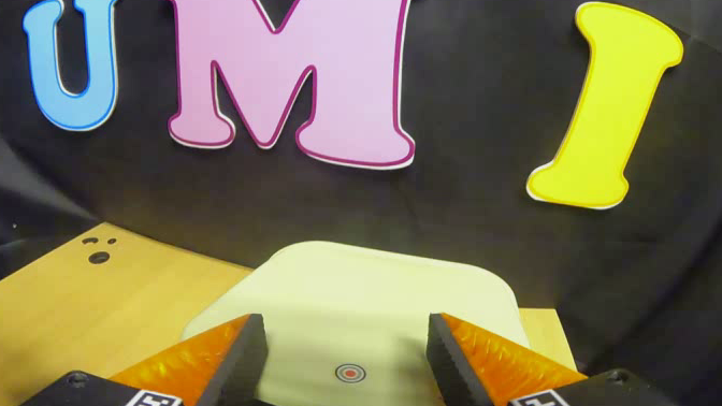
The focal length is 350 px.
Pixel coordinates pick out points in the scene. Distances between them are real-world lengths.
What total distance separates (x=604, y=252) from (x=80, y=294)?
94.6 cm

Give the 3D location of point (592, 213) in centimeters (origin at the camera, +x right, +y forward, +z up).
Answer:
(31.9, 39.7, -2.3)

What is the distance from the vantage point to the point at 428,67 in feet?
1.106

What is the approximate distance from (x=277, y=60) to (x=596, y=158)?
408 millimetres

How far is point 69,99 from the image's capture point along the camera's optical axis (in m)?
0.423

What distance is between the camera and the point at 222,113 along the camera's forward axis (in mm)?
417

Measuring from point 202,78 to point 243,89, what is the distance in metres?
0.066

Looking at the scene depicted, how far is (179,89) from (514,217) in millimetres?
498

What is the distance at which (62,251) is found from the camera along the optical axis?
1.964 ft

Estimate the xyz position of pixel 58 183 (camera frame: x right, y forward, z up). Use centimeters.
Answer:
(-77.4, 62.8, 3.5)

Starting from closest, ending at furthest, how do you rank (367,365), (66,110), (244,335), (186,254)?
(244,335), (367,365), (66,110), (186,254)

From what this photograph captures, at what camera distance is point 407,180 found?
1.407 feet

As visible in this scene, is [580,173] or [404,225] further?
[404,225]

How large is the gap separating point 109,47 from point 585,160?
27.47 inches

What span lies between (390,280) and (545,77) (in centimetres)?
28.7

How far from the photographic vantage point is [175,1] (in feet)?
1.083

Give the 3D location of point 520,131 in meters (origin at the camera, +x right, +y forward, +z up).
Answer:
(0.184, 0.357, 0.089)

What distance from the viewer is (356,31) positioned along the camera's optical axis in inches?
12.83

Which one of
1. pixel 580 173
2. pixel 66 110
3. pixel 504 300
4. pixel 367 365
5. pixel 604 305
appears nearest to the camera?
pixel 367 365

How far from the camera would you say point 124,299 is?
20.60 inches

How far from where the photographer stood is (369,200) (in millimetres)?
461

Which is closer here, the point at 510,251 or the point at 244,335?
the point at 244,335

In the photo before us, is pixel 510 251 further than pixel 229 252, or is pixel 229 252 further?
pixel 229 252
